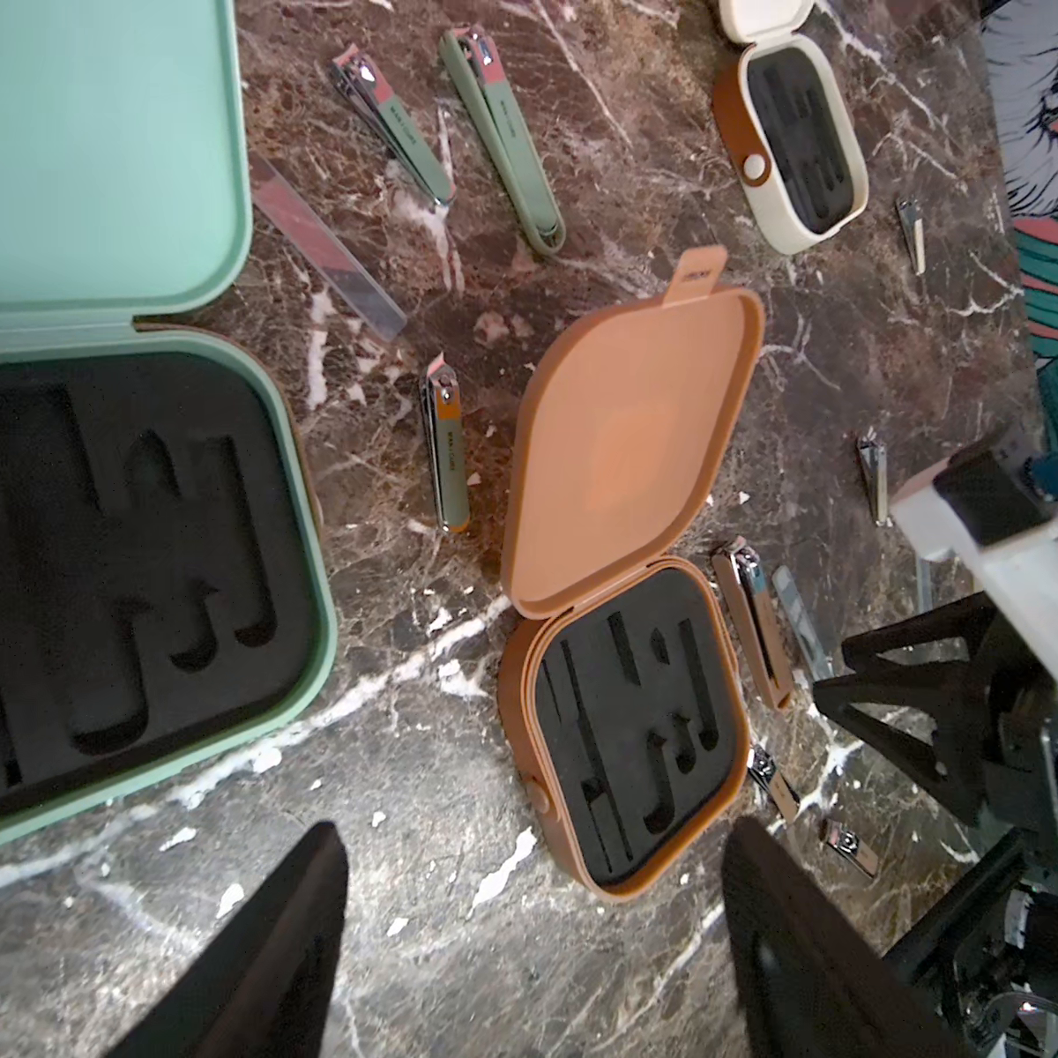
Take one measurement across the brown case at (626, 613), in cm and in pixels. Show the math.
True size ≈ 20.5 cm
Opposite edges: (617, 899), (637, 303)
Size in the image = √((637 - 617)² + (899 - 303)²) = 596 px
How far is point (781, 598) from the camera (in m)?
0.326
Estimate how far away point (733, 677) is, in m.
0.271
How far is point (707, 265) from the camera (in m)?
0.165
